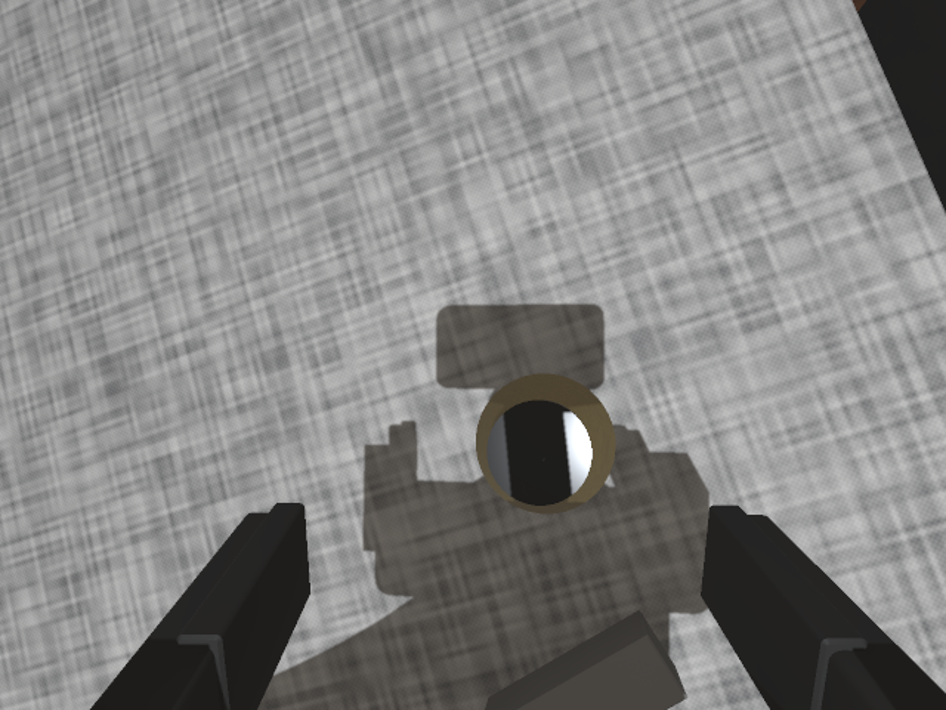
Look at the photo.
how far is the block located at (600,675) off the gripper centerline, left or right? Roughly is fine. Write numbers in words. five centimetres to the right
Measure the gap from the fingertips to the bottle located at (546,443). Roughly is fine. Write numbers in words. five centimetres
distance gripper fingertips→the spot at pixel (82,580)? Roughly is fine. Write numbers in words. thirty-one centimetres
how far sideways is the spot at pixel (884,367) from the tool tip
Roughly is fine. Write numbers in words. eighteen centimetres to the right
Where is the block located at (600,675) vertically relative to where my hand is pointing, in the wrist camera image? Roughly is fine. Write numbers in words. twelve centimetres down
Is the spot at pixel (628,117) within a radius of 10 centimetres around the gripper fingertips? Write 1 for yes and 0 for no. 0
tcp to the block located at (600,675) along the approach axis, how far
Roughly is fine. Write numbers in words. nine centimetres
